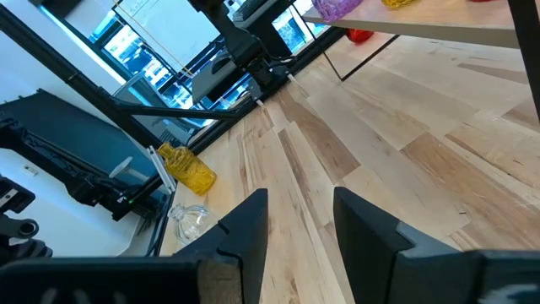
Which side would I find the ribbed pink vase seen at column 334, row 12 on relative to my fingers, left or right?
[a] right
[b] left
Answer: a
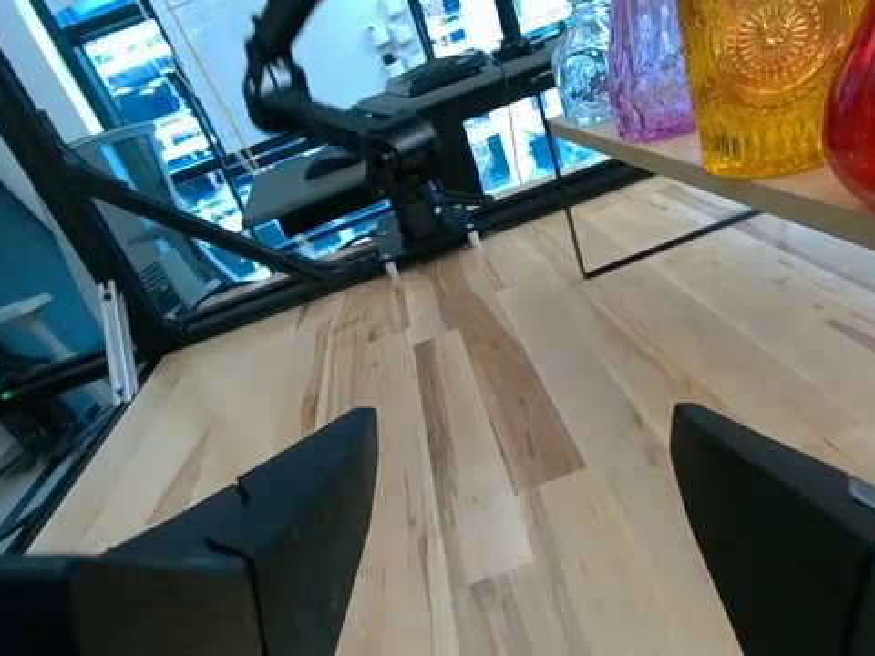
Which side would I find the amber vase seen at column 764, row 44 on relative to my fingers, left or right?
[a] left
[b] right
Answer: b
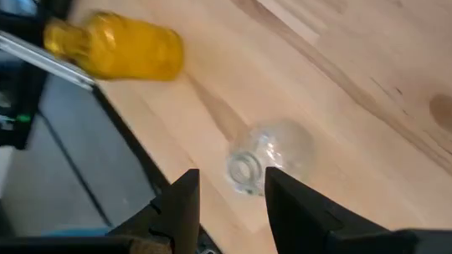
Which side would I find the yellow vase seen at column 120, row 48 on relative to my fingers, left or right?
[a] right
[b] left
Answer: b
